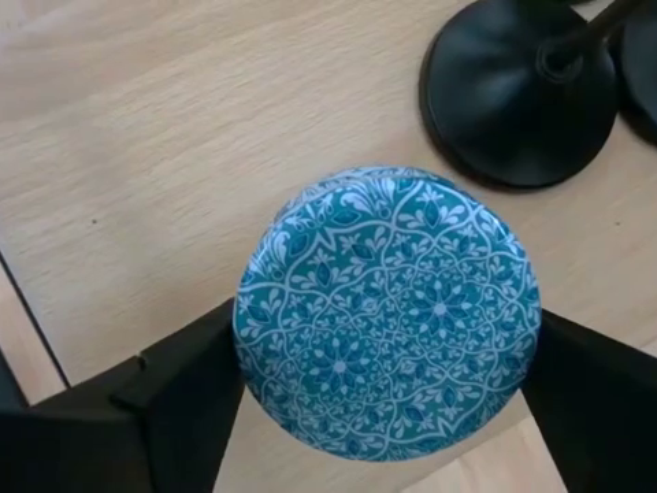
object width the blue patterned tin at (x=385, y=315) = 5.7 centimeters.
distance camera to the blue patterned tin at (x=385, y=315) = 8.1 centimeters.
